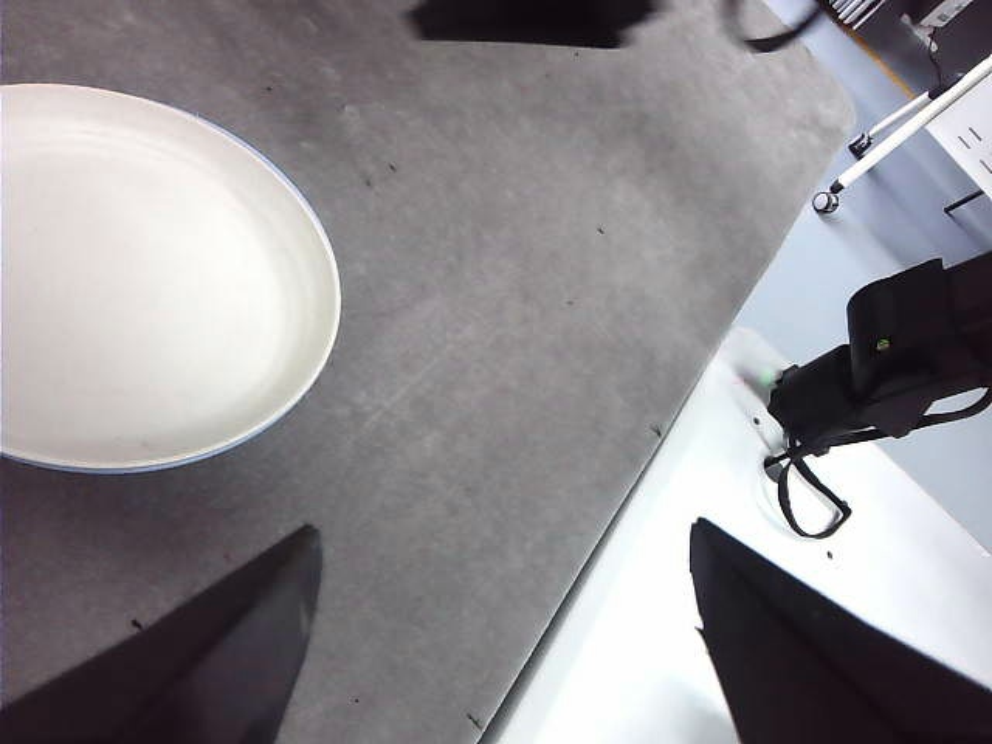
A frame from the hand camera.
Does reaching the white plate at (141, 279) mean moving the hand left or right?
Left
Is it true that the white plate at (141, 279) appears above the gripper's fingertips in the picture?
Yes
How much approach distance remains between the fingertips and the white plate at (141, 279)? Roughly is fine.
Approximately 0.22 m
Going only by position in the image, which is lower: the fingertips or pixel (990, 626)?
Pixel (990, 626)
